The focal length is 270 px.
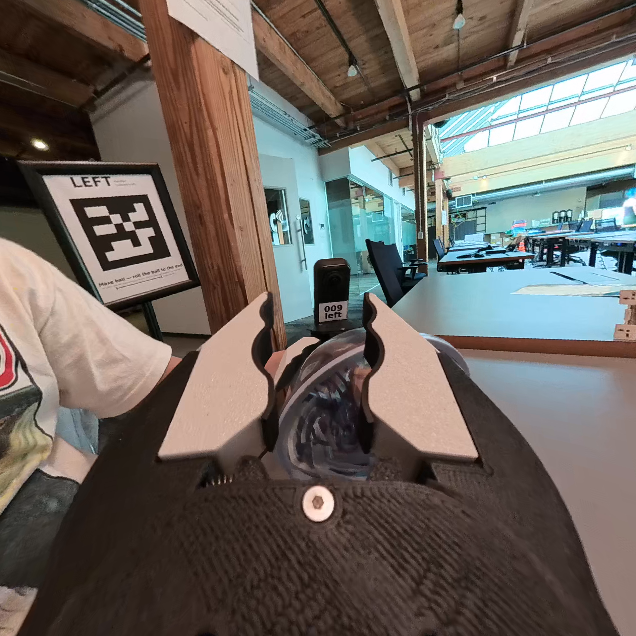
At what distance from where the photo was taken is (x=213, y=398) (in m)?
0.074

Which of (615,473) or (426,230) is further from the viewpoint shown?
(426,230)

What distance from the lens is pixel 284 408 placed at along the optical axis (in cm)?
19.2

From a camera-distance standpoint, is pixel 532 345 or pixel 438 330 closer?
pixel 532 345

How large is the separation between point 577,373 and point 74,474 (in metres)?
0.695

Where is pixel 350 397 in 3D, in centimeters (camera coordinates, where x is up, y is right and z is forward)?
(-5.5, 2.3, 18.5)

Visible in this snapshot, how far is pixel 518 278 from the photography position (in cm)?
120.6

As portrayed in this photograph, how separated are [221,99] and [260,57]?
380.8 cm

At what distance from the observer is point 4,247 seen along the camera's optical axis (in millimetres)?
300

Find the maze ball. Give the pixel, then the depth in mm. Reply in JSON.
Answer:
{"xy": [327, 420], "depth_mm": 188}

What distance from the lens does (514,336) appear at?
538 millimetres

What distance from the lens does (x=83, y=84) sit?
341.6 centimetres

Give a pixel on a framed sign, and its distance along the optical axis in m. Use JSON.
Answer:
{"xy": [113, 230], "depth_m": 0.602}

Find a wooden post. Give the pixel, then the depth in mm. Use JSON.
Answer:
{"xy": [206, 172], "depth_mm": 695}

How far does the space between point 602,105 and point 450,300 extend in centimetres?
684.6

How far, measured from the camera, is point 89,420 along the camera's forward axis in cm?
47.2

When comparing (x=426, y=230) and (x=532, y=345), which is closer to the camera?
(x=532, y=345)

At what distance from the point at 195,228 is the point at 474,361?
0.772 meters

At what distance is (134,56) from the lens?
2.860m

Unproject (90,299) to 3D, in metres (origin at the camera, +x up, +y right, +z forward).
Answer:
(0.024, -0.302, 0.354)
